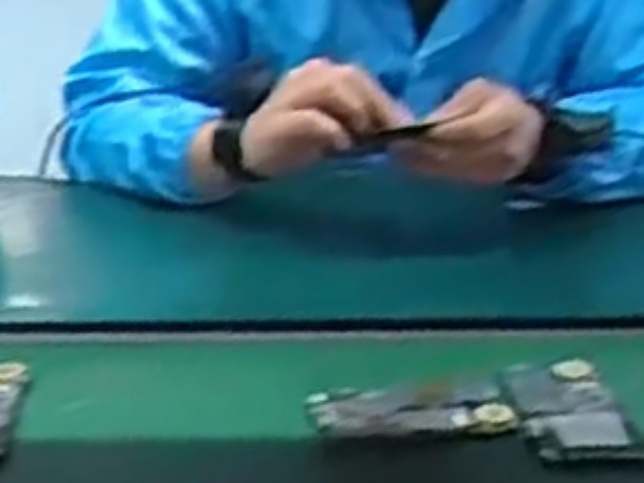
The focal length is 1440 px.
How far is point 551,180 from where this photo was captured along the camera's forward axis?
129.7 cm

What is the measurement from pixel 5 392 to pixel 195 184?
0.37 meters

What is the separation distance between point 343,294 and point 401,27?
26.2cm

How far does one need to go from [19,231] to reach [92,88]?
0.874 ft

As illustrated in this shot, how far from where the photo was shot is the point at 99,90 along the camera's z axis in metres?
1.36

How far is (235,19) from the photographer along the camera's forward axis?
1.34m

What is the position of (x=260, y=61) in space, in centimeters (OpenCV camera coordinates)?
(-5.8, -16.6, 134.5)

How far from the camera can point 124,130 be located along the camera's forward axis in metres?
1.32

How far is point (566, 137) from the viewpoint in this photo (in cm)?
123.9

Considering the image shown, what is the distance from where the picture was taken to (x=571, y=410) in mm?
944

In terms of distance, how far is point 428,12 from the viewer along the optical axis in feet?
4.57

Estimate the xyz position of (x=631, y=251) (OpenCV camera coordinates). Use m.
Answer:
(0.311, 0.011, 1.520)

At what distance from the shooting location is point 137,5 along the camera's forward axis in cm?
135.8

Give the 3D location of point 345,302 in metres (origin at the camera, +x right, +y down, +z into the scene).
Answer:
(0.022, 0.060, 1.410)

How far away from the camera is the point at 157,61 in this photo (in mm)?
1366
